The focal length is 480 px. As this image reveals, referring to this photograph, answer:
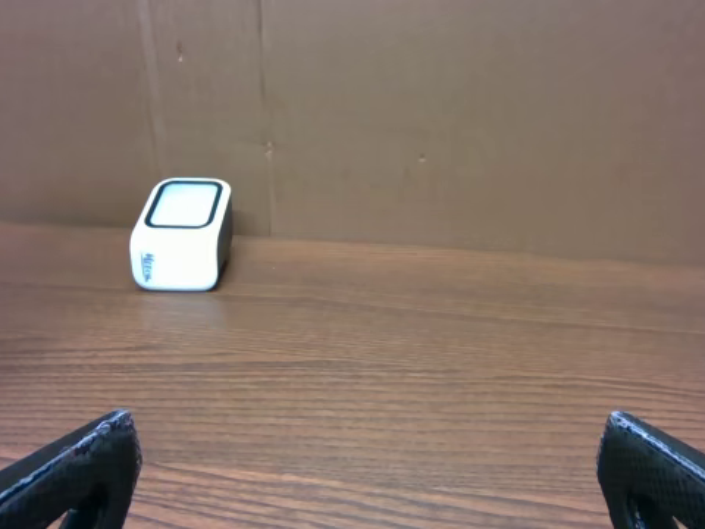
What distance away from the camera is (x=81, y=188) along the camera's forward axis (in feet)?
2.172

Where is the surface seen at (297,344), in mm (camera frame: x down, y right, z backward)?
(72, -49, -433)

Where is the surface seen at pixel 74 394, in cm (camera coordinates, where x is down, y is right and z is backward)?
(9.9, -21.2, -36.7)

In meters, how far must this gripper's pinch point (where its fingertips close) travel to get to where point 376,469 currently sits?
0.237

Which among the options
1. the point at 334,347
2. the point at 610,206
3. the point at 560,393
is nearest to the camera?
the point at 560,393

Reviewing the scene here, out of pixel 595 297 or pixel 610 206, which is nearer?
pixel 595 297

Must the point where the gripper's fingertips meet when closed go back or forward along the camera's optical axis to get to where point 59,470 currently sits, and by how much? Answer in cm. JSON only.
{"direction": "back", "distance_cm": 2.2}

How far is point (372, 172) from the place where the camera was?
60.6cm

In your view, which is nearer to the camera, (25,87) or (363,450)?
(363,450)

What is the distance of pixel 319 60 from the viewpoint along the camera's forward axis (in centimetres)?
55.5

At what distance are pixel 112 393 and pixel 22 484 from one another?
1.115ft

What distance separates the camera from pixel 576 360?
0.417 metres

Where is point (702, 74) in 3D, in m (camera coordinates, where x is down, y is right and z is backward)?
(-0.212, 0.391, -0.514)

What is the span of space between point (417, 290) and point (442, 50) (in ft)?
0.896

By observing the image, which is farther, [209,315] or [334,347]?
[209,315]

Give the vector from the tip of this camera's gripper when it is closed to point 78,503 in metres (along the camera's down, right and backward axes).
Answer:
(0.005, -0.047, 0.016)

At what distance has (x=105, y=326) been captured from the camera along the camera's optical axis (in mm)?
451

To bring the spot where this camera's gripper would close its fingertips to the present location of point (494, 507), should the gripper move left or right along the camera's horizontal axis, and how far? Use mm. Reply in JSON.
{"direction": "right", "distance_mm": 83}

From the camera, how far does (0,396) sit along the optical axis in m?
0.364

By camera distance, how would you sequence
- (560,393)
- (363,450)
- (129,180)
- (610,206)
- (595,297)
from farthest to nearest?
(129,180)
(610,206)
(595,297)
(560,393)
(363,450)

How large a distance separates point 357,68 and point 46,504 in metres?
0.553

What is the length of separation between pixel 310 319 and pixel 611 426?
1.282ft

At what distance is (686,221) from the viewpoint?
1.931ft

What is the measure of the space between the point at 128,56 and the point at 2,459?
1.517 feet

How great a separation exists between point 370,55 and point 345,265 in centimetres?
24.6

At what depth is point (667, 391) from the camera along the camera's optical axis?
1.250ft

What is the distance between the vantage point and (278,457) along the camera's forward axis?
0.317m
